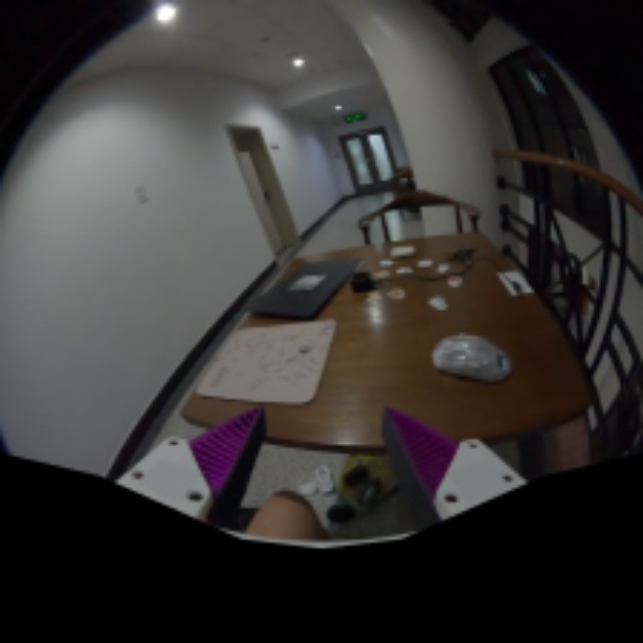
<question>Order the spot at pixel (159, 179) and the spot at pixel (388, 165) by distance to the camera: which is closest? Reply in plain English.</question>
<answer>Of the spot at pixel (159, 179) and the spot at pixel (388, 165), the one in front from the camera's view is the spot at pixel (159, 179).</answer>
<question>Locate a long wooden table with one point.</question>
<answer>(388, 351)</answer>
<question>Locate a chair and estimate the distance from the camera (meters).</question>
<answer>(420, 199), 1.28 m</answer>
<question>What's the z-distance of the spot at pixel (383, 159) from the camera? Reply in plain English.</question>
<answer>The spot at pixel (383, 159) lies at roughly 5.76 m from the camera.</answer>
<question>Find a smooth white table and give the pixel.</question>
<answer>I'd need a view that shows the smooth white table, and this one doesn't.</answer>
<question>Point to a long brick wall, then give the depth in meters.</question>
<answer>There isn't a long brick wall in this view.</answer>
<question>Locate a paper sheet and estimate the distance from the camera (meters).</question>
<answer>(268, 365), 0.47 m</answer>
